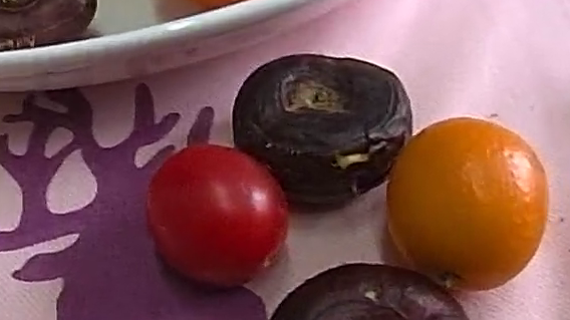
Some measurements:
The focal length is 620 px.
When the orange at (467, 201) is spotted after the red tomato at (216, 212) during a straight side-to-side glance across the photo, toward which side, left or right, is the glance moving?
right
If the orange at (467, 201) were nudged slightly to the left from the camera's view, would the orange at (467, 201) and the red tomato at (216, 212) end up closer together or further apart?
closer together
